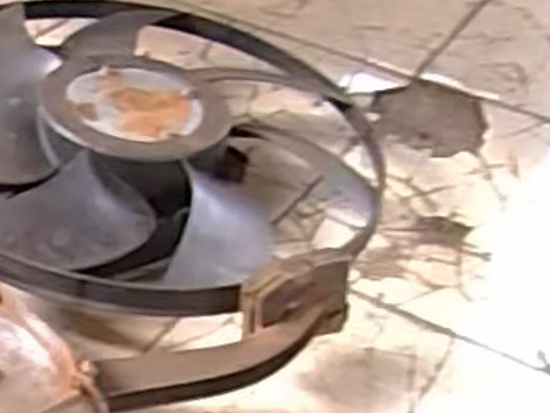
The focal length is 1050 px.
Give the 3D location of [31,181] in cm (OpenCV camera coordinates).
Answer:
(-20.3, -2.1, 86.4)

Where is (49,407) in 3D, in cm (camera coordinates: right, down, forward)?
(-14.7, 13.2, 67.5)

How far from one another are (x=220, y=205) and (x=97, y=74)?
183 mm

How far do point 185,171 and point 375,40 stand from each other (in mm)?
464

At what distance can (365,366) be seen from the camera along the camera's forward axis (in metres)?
0.844

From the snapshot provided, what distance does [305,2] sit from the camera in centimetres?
133.7

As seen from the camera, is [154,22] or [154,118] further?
[154,22]

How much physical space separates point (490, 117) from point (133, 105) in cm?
42.4

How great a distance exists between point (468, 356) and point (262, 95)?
16.09 inches

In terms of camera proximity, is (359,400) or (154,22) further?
(154,22)

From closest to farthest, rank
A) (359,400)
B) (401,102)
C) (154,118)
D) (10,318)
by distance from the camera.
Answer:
(10,318)
(359,400)
(154,118)
(401,102)

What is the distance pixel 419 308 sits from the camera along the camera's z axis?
2.986 feet

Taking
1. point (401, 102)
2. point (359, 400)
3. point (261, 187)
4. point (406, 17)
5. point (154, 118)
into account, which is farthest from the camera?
point (406, 17)

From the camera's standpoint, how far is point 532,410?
825mm

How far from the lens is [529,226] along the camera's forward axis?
1.012 metres

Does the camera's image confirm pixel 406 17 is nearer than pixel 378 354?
No

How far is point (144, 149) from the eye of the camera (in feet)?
2.887

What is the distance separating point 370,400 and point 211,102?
32.1 cm

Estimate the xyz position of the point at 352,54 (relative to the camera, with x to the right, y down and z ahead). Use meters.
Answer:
(0.090, -0.177, 1.252)

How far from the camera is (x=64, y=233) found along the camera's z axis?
2.656 ft

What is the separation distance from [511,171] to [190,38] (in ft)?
1.205

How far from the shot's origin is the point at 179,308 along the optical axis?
2.548 feet

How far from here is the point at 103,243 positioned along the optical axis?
0.815 m
